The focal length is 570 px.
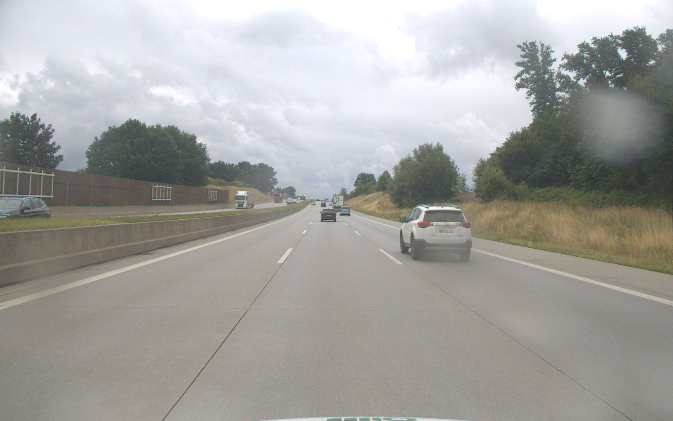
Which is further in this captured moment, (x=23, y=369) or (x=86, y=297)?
(x=86, y=297)

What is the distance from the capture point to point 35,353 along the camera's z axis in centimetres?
582

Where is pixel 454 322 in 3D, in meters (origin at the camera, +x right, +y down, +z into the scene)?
(1.57, 1.53, 7.92)

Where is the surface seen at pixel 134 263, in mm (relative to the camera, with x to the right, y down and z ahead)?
(-5624, 1459, 15368)

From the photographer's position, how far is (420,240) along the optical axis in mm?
16943

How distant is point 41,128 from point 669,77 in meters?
62.8

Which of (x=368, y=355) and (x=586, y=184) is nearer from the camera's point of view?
(x=368, y=355)

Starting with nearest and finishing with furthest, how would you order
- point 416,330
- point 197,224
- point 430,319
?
point 416,330 → point 430,319 → point 197,224

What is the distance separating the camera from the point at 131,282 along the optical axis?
11482mm

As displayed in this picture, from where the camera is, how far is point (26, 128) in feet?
188

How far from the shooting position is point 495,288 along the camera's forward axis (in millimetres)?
11426

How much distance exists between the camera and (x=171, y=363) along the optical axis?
18.5ft

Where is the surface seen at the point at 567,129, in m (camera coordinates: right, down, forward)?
(30.11, -9.91, 75.61)

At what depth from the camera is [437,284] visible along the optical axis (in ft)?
39.0

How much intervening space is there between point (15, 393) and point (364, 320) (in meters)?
4.44

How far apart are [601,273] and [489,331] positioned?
876 centimetres

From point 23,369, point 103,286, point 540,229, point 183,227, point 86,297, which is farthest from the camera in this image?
point 540,229

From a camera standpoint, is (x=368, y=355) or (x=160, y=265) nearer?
(x=368, y=355)

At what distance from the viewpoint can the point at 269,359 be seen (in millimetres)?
5753

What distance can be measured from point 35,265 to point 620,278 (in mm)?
13250

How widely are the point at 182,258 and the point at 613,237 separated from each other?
2208cm

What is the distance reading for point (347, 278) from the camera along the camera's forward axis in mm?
12596

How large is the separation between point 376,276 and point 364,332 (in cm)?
594
